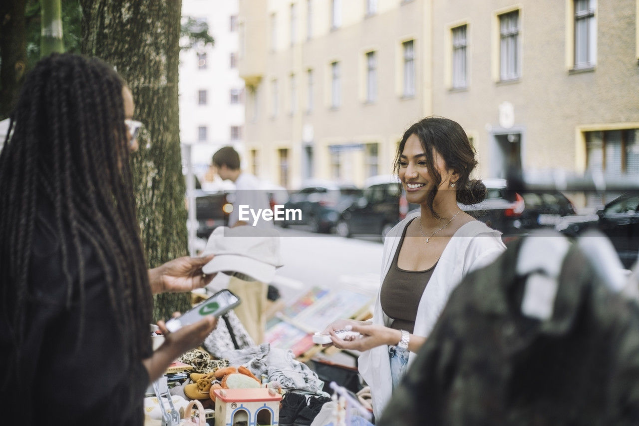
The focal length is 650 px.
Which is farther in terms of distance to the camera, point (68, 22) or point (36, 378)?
point (68, 22)

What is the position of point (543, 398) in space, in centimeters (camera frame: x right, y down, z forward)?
(31, 26, 90)

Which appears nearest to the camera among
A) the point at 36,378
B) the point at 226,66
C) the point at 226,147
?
the point at 36,378

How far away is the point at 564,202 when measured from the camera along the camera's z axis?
3.45 m

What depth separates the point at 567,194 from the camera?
10.5 feet

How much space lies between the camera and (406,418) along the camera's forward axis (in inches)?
38.1

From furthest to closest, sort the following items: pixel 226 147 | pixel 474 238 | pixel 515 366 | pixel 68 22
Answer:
pixel 68 22
pixel 226 147
pixel 474 238
pixel 515 366

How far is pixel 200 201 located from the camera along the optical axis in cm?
1427

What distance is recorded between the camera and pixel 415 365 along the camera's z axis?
998 mm

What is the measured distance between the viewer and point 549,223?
402 centimetres

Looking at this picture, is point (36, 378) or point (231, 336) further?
point (231, 336)

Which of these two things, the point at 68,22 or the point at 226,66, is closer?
the point at 68,22

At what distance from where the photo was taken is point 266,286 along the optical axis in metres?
5.86

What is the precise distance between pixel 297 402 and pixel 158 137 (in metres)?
2.40

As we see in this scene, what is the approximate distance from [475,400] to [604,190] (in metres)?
2.78

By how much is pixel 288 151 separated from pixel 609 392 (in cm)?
2521

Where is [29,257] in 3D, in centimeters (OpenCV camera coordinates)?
(-62, 10, 139)

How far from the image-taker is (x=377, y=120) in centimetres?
1898

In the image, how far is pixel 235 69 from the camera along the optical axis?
139 feet

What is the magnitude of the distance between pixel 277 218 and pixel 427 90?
11.5m

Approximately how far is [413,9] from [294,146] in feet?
34.5

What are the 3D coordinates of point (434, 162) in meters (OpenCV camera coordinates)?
(0.49, -0.22, 2.79)

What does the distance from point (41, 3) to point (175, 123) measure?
47.8 inches
